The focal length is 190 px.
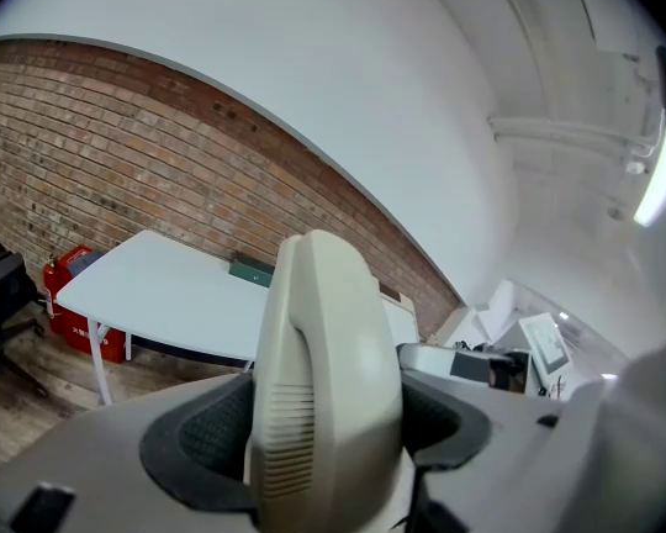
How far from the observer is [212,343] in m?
0.405

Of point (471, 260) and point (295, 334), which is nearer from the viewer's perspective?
point (295, 334)

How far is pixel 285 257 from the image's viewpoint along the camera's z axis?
0.111m

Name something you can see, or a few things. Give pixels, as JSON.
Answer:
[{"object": "handset", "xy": [316, 386]}]

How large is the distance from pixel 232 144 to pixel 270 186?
265mm

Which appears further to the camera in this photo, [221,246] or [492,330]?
[492,330]

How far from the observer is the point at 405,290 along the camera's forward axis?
1695mm

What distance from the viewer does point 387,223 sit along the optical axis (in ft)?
4.196

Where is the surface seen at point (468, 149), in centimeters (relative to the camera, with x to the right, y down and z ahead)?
(104.1, -91.6, 116.3)

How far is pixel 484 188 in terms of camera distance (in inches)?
56.46

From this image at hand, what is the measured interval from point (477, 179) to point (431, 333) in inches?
81.96

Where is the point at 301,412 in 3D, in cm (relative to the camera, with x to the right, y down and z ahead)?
(-1.6, 7.6, 7.9)

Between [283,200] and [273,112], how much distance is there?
0.406 meters

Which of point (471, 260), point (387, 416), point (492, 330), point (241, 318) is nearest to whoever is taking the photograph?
point (387, 416)

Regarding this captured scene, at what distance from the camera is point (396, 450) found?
67 mm

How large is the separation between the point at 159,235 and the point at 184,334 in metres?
0.626

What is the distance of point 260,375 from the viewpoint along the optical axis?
8.7 cm

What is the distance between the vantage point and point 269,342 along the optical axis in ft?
0.303
